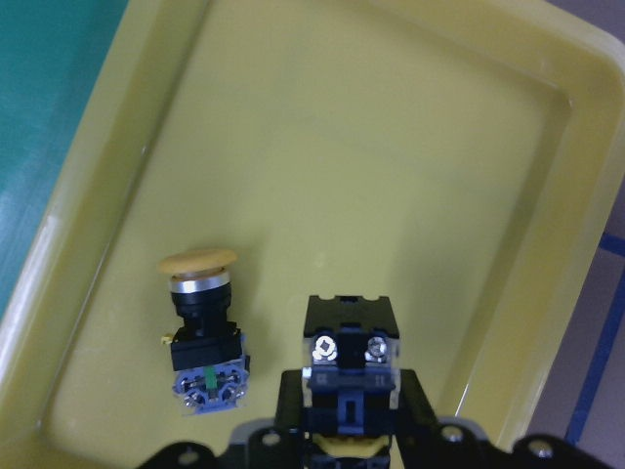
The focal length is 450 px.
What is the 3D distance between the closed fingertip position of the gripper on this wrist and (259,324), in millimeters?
96

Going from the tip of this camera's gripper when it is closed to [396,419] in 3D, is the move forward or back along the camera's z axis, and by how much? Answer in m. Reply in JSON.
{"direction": "back", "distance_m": 0.020}

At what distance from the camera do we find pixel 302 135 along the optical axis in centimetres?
24.6

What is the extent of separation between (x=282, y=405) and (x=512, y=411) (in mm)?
157

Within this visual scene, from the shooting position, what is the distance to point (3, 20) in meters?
0.23

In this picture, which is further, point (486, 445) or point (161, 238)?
point (161, 238)

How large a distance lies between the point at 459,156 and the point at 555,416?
0.17 m

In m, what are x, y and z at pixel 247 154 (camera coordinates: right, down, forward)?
(-0.036, -0.043, 0.243)

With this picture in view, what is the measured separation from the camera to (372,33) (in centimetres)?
24.8

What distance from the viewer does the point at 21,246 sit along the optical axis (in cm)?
23.2

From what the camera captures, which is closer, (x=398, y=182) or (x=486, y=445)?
(x=486, y=445)

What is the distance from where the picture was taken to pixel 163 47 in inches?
8.70

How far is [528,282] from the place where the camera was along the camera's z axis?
0.25 metres

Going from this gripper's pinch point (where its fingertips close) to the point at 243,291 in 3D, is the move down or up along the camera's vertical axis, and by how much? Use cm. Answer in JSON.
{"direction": "up", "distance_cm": 2.7}

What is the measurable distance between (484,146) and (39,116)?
0.782 feet

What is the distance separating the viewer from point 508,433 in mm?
235

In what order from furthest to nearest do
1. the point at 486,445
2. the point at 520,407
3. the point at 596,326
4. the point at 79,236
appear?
the point at 596,326, the point at 520,407, the point at 79,236, the point at 486,445

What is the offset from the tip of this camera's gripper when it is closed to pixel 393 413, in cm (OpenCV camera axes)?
(1.0, -0.8, -3.4)

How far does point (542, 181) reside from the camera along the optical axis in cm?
26.1

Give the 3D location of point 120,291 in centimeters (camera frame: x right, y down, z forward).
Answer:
(-10.2, 3.0, 23.8)

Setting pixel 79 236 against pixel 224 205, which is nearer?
pixel 79 236

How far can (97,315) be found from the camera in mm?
237

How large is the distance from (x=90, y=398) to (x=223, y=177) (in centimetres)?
13.5

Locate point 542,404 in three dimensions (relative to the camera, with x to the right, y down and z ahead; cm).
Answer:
(13.6, 10.1, 26.9)

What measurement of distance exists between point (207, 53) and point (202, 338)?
0.15 metres

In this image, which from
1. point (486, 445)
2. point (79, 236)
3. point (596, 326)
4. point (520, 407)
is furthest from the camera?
point (596, 326)

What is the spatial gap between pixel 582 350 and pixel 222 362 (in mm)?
212
